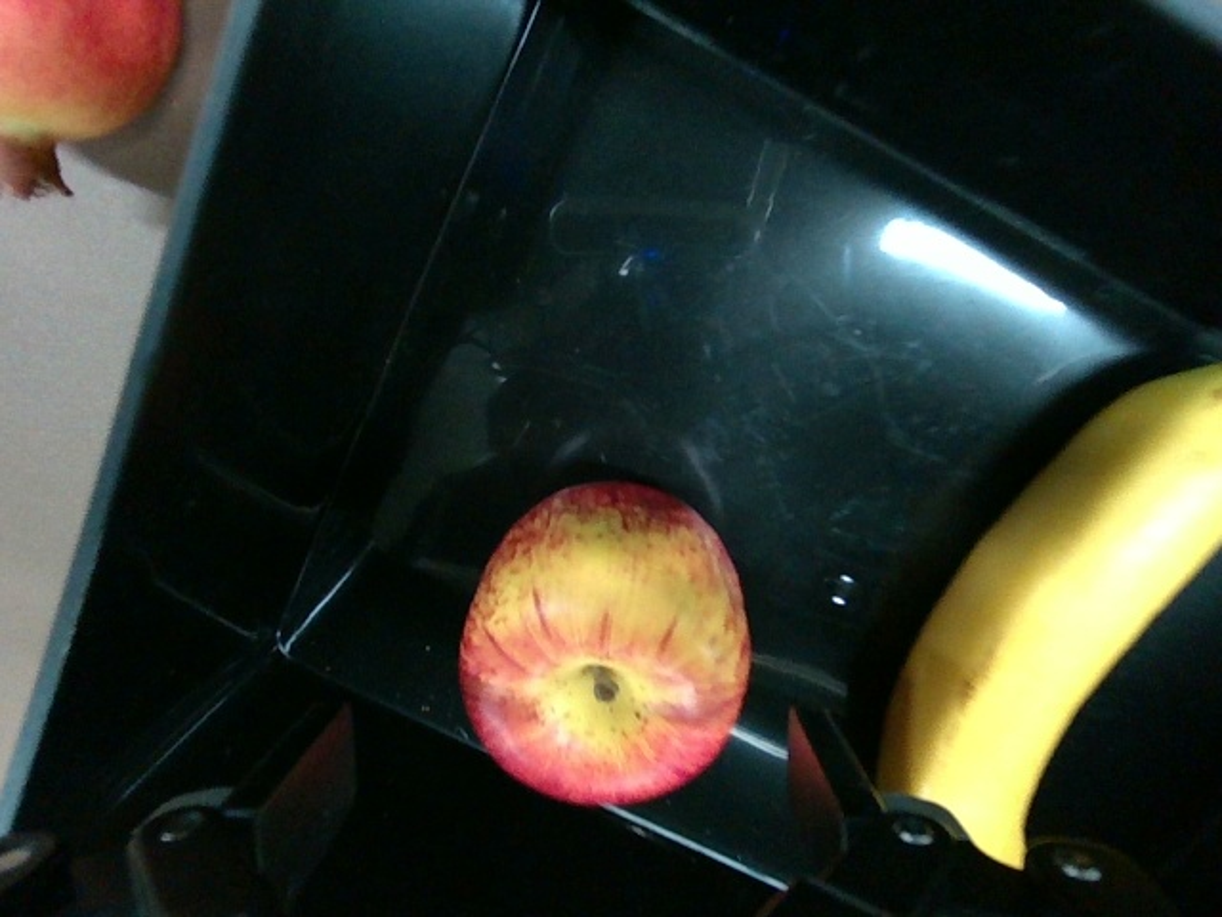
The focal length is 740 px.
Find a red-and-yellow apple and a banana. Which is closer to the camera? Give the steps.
Red-and-yellow apple: at (606, 639), depth ≈ 15.6 cm
Banana: at (1060, 658), depth ≈ 18.3 cm
Comparison: 15.6 < 18.3
Closer to the camera: red-and-yellow apple
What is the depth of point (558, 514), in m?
0.177
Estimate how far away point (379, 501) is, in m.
0.223
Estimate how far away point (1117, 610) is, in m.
0.178
